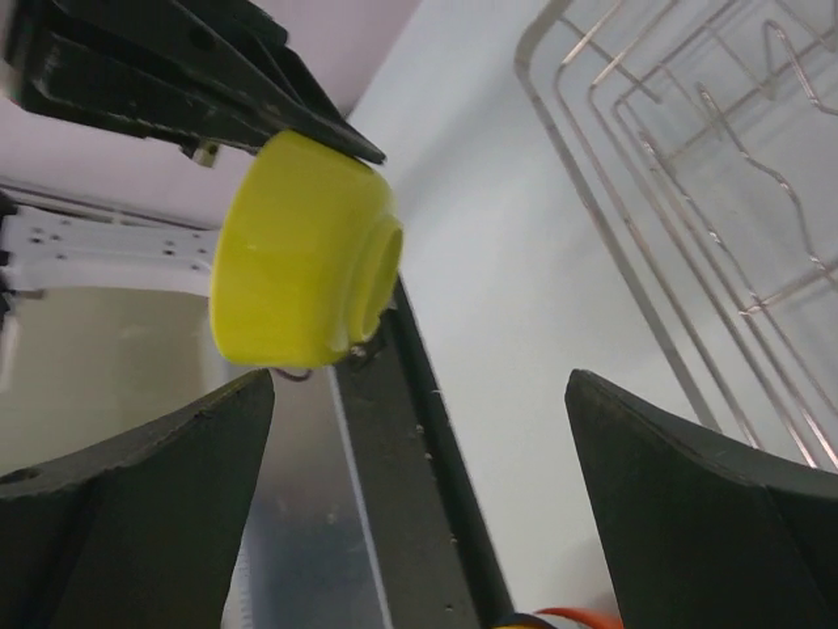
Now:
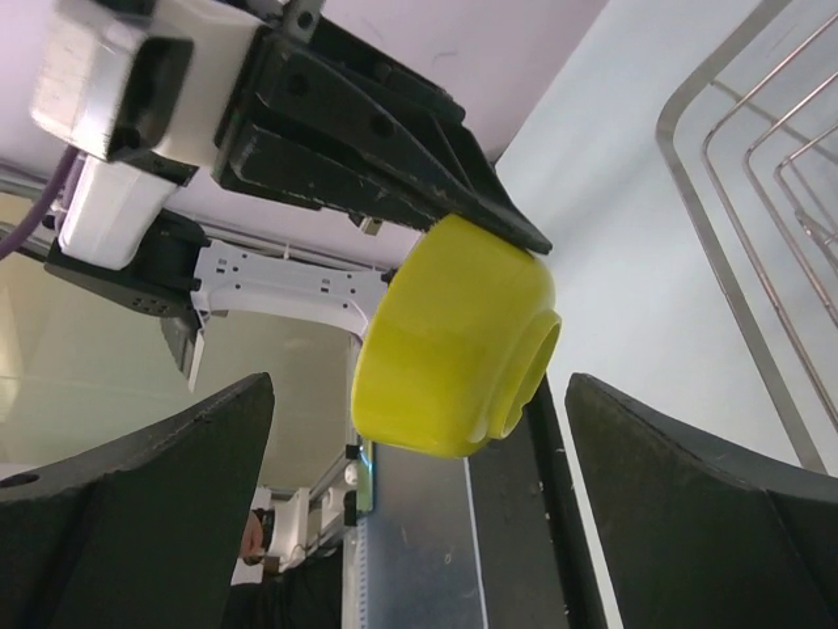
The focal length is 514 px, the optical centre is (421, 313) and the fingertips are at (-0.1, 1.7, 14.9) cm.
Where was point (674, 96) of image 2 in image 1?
[529, 28]
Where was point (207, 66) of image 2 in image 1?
out of view
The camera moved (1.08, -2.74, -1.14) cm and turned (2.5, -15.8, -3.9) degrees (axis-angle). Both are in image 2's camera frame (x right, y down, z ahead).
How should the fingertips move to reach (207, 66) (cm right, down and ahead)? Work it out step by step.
Match in image 1: out of view, so can't triangulate
Depth by eye ≈ 17.7 cm
Right of the camera = (x − centre x) × depth ÷ focal length = (207 − 421) × 17.7 ÷ 514 = -7.4 cm
Down from the camera = (y − centre y) × depth ÷ focal length = (66 − 313) × 17.7 ÷ 514 = -8.5 cm
Offset = (right, down, depth) − fingertips = (-7.4, -8.5, 17.7) − (-0.1, 1.7, 14.9) = (-7.3, -10.2, 2.8) cm
Would closing now pinch that exact spot? no
